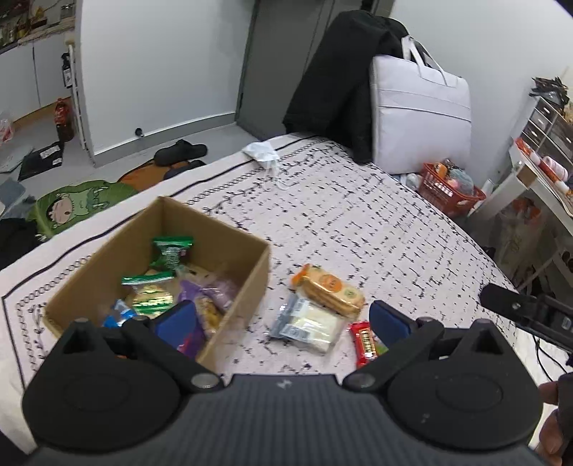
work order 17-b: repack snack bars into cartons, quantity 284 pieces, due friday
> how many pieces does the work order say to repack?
it says to repack 284 pieces.
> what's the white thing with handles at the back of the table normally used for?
it's a bag, normally used for carrying things around.
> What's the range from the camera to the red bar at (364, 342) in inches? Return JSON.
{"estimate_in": 12}
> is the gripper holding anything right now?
no, nothing
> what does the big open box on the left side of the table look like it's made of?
it looks like it's made of cardboard.
